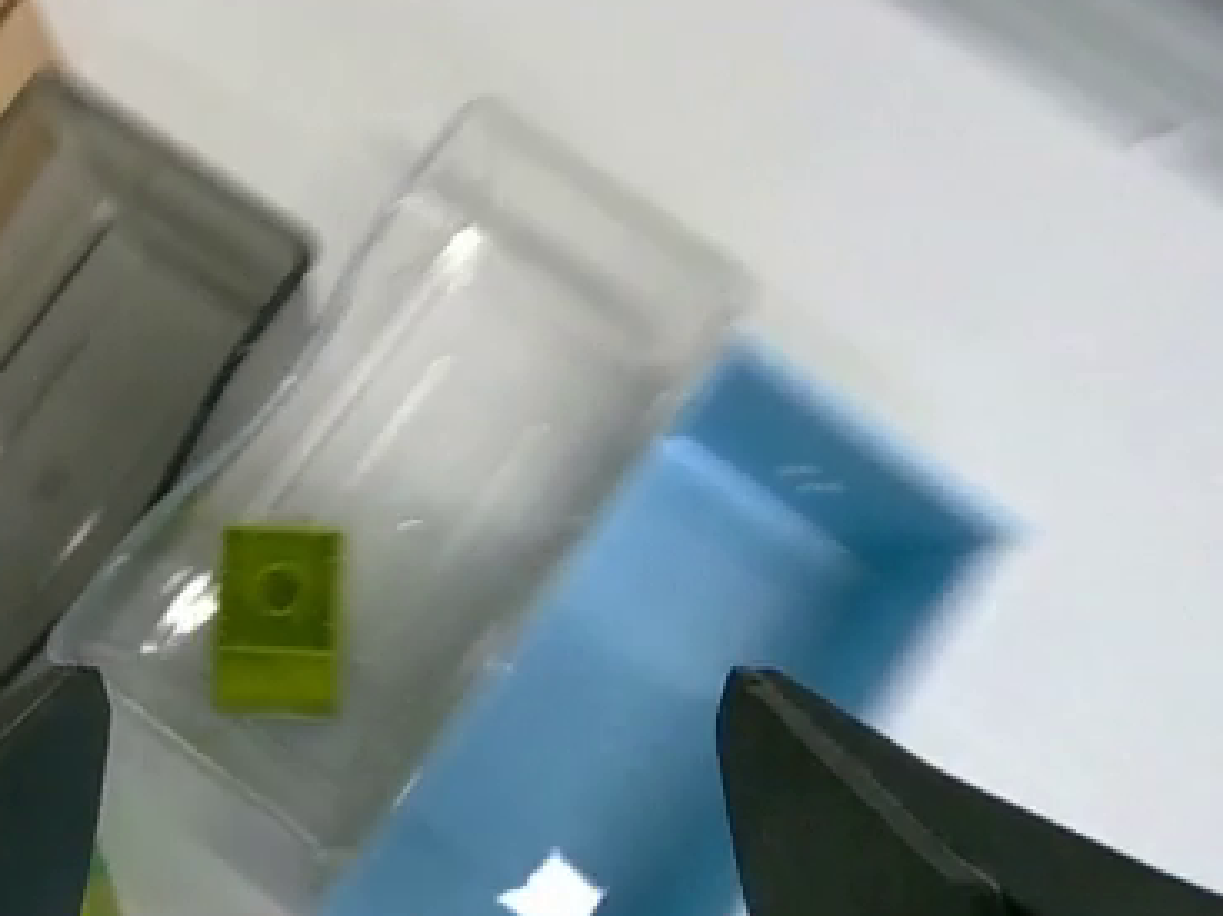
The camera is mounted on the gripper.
Prompt: If someone looks at a mirrored copy of this photo, which side, left or right, should they search for the green brick at (281, 571)?
Response: Right

Prompt: Should a planner that only sees the left half of the picture be able to grasp the green brick at (281, 571)?
Response: Yes

